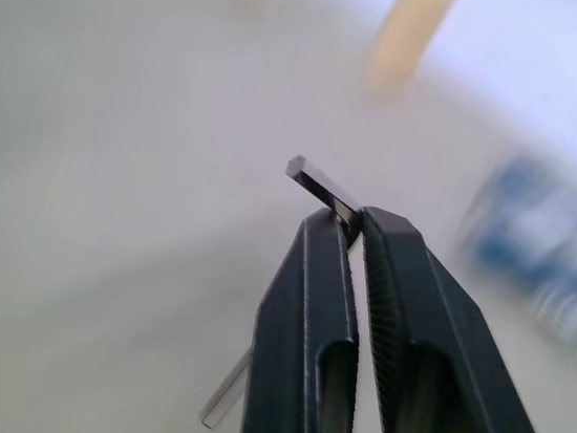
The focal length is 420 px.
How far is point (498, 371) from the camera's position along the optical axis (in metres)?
0.060

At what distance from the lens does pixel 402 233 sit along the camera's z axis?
0.259 ft

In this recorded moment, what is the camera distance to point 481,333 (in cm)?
6.4

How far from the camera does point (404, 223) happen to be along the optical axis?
8.4 cm

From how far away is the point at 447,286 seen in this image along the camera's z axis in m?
0.069

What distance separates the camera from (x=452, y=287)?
6.9cm

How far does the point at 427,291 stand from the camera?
6.7 centimetres

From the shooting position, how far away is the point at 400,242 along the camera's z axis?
0.249 ft
